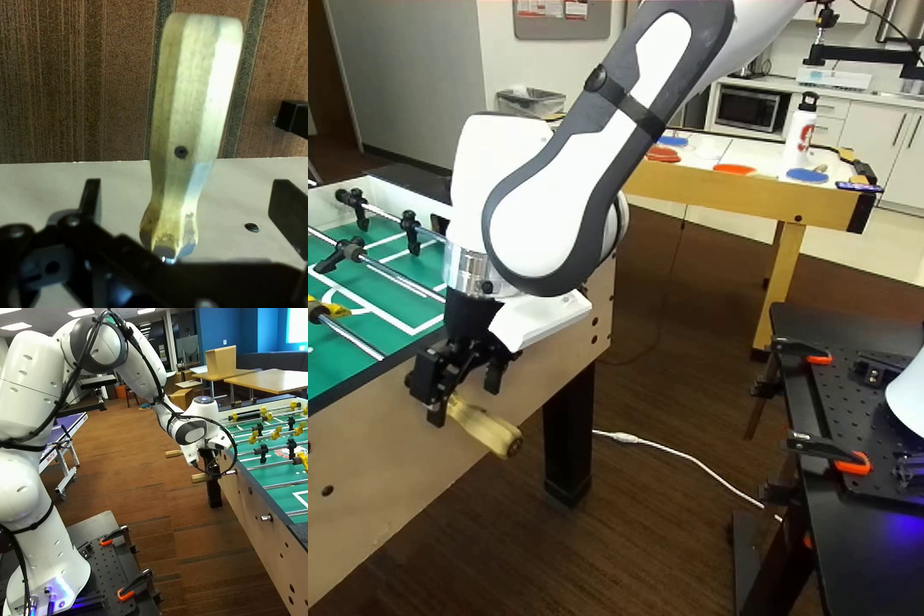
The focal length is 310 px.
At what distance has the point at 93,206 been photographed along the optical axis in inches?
4.99

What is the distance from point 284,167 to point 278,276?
43.6cm

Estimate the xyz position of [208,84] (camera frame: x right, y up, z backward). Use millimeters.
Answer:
(23, 29, -135)

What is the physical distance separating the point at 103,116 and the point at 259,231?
2.470ft

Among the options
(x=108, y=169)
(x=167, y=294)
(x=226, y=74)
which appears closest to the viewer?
(x=167, y=294)

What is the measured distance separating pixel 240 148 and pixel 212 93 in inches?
45.70

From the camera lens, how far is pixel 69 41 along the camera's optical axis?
0.878 m

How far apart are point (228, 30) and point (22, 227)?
0.108m

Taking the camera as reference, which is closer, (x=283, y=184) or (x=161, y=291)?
(x=161, y=291)

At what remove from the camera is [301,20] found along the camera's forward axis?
1131 millimetres

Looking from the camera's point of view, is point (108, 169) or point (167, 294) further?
point (108, 169)

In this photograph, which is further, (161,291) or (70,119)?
(70,119)

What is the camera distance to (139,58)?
971 millimetres

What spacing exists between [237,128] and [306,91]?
305mm

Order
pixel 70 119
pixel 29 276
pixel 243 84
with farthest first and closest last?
pixel 243 84
pixel 70 119
pixel 29 276

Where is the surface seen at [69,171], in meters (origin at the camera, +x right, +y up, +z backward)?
(-0.107, -0.022, -0.390)

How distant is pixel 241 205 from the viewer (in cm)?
37.4

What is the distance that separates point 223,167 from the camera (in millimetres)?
467

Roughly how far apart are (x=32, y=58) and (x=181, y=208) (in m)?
0.839

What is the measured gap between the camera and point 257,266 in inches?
3.87

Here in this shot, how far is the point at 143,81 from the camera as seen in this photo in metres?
1.003

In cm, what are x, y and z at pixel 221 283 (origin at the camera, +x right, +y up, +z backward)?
(1.8, -3.6, -8.9)

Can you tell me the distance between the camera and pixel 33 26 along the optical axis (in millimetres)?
830
